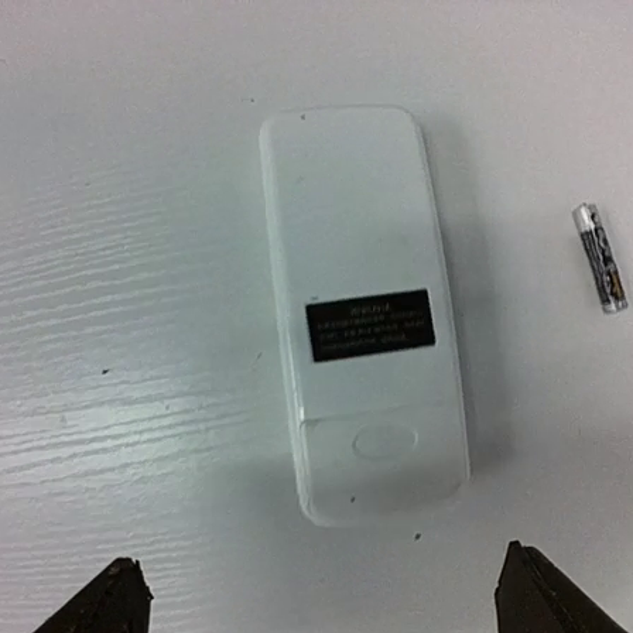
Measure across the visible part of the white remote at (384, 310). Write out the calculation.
Real span ≈ 5.2 cm
Opposite edges: (279, 322), (449, 303)
Span in pixels = sqrt((449 - 279)^2 + (322 - 303)^2) = 171 px
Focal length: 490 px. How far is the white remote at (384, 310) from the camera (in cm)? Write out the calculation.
Distance from the camera = focal length * real span / span in pixels = 490 * 5.2 / 171 = 14.9 cm
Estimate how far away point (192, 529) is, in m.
0.152
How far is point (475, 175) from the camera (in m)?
0.167
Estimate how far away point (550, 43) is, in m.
0.175
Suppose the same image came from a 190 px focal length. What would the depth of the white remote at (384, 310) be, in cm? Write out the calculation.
Distance from the camera = focal length * real span / span in pixels = 190 * 5.2 / 171 = 5.8 cm
